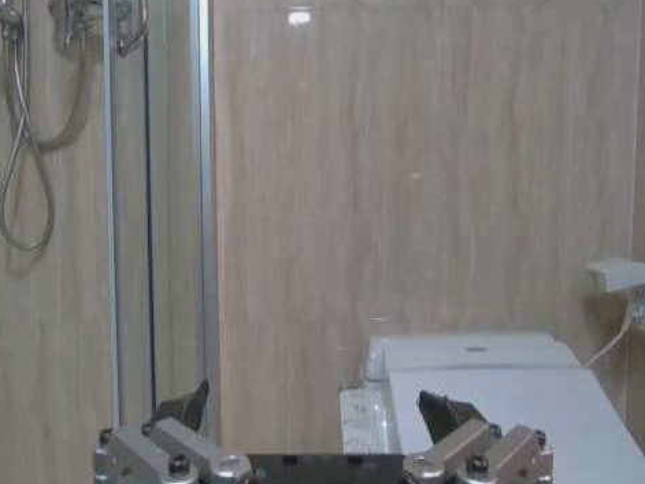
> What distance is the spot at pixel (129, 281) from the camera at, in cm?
roughly 67.1 cm
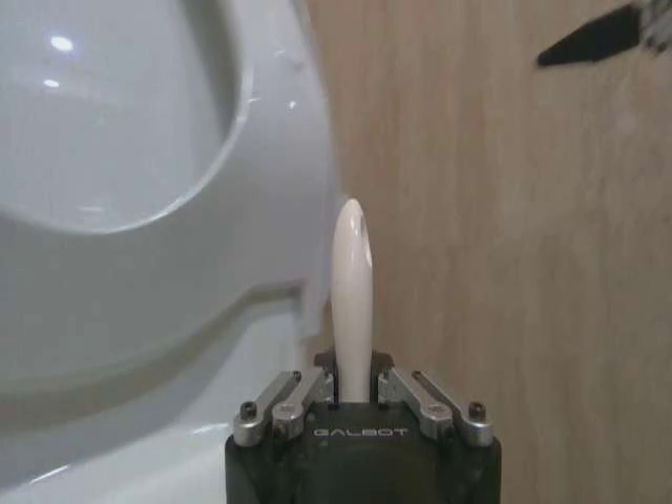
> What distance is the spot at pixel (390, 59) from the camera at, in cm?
roughly 63.1 cm
